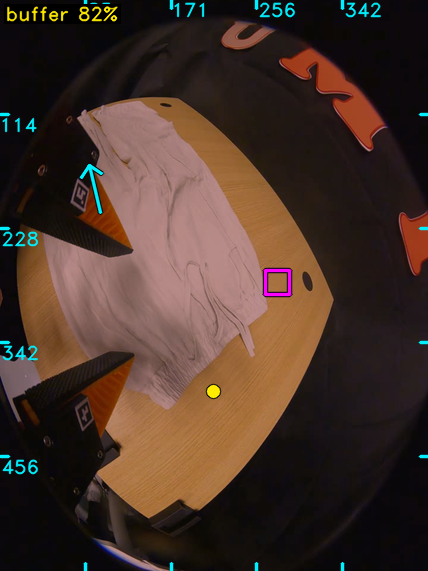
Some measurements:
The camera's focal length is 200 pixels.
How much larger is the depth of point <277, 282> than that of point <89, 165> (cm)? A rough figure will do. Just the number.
33

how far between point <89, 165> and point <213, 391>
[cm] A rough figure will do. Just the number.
27

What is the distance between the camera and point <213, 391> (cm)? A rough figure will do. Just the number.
23

